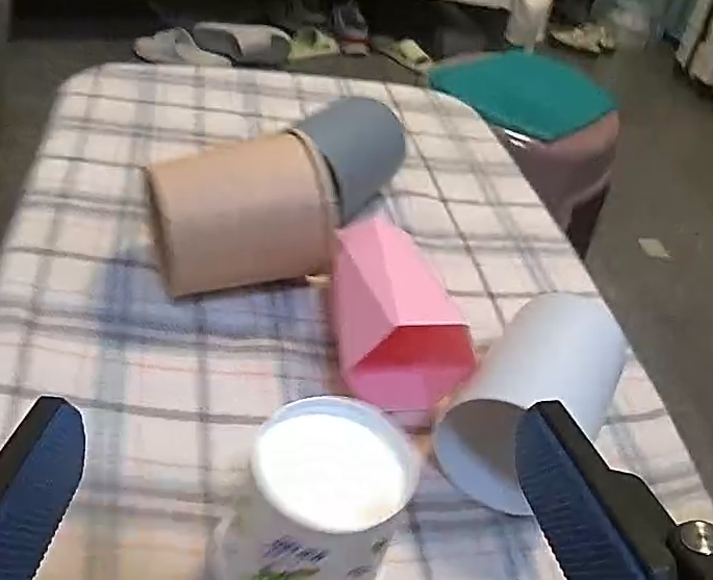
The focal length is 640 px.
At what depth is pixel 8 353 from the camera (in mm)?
290

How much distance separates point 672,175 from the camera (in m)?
1.837

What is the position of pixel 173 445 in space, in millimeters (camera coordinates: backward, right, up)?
(-281, -83, -72)

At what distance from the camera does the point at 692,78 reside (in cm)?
255.9

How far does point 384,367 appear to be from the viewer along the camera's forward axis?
0.298 m

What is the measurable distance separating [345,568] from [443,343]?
0.126 meters

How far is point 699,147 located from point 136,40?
77.50 inches

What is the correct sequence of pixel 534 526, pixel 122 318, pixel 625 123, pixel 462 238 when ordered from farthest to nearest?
pixel 625 123 → pixel 462 238 → pixel 122 318 → pixel 534 526

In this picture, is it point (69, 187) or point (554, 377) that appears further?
point (69, 187)

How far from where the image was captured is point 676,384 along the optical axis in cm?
114.3

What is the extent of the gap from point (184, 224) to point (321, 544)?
177 millimetres

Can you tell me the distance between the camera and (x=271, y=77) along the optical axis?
58.6cm

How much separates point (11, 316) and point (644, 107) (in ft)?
7.991

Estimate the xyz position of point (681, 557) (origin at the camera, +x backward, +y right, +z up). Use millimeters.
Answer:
(-73, 44, -37)

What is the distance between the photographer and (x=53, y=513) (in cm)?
9.1

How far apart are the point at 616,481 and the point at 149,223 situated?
32.4 cm

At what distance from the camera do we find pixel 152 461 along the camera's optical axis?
0.271 m

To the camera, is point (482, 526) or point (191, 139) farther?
point (191, 139)

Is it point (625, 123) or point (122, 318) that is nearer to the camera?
point (122, 318)

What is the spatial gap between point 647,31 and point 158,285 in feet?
10.360

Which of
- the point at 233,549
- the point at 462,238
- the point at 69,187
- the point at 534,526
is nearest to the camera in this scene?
the point at 233,549

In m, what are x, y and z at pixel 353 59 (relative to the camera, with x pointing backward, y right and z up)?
(-1.887, -0.003, 0.706)

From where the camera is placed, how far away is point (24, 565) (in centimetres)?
7.9
